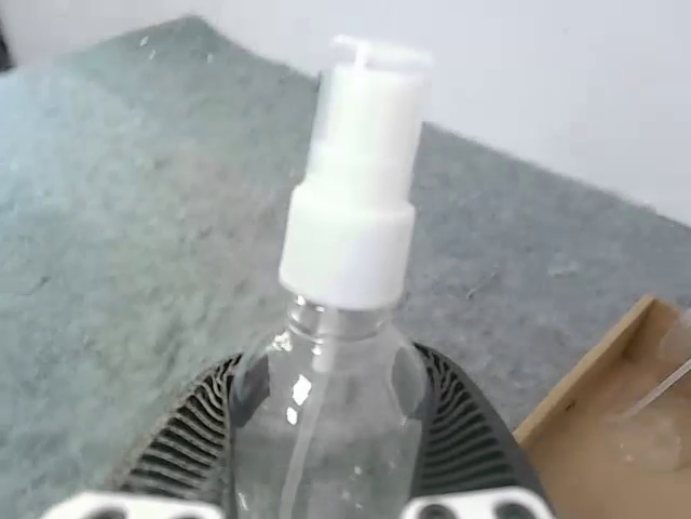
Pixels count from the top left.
Query: Find the depth of pixel x=458, y=444. Use cm.
Result: About 9.2 cm.
Query: Along the viewing direction, how far away is pixel x=660, y=37 in cm?
Result: About 36.8 cm.
Query: What distance is pixel x=450, y=403 from the camera at in cm?
Result: About 10.3 cm.
